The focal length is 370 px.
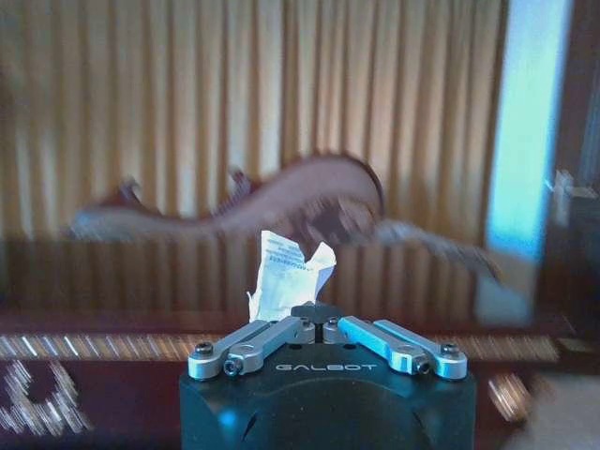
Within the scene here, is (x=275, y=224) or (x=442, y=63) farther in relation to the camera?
(x=442, y=63)

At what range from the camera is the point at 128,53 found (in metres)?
2.308

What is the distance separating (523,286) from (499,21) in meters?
1.830

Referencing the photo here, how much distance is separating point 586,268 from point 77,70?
10.033 feet

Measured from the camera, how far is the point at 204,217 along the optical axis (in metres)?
1.959

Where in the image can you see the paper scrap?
[286, 272]

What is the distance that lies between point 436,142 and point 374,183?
0.875m

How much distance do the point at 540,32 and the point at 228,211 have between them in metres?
1.832

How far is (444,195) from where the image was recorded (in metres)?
2.634

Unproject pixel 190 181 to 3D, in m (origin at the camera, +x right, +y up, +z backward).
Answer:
(-0.703, 0.308, -2.456)

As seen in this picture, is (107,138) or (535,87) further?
(107,138)

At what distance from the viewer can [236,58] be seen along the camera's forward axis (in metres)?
2.358

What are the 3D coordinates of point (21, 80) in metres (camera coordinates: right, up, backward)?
(-1.725, 0.925, -2.283)

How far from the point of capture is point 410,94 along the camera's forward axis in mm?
2501

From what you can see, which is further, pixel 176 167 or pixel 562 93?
pixel 176 167

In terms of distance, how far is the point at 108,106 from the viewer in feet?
7.700

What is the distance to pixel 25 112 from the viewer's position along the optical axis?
2313 millimetres

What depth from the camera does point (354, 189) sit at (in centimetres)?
193.3
